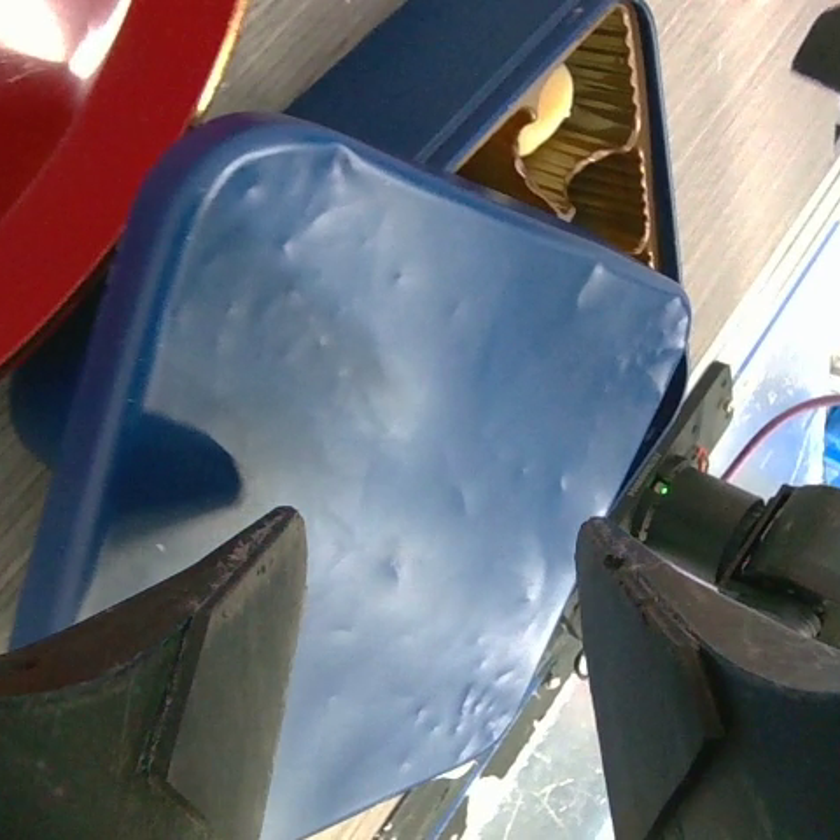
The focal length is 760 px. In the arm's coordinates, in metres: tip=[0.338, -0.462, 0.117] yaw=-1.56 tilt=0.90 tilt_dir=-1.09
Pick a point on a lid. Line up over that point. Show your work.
Lid: at (385, 357)
Going straight down, the gripper lands at: (357, 472)
Gap right in the picture ≈ 0.007 m
Gap up in the picture ≈ 0.025 m
Picture right, in the arm's axes = (cos(yaw), sin(yaw)) = (cos(-1.56), sin(-1.56)) = (0.011, -1.000)
Picture up, in the arm's axes = (-sin(yaw), cos(yaw)) = (1.000, 0.011)
Move = gap right × picture right + gap up × picture up = 0.007 × (0.011, -1.000) + 0.025 × (1.000, 0.011) = (0.025, -0.007) m
New position = tip + move = (0.338, -0.462) + (0.025, -0.007) = (0.363, -0.469) m
Distance to move = √(0.025² + (-0.007)²) = 0.026 m
Already lined up (within 0.02 m)? 0.026 ≥ 0.02, so no
